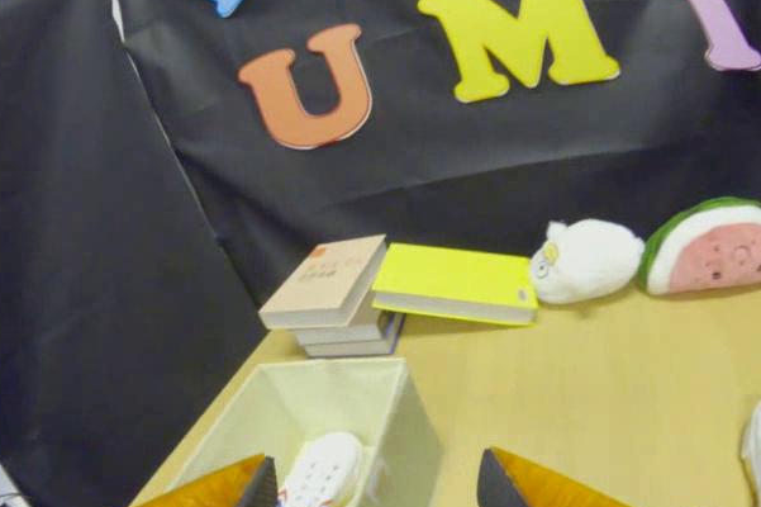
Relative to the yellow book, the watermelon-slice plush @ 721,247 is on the right in the image.
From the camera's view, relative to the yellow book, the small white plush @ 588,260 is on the right.
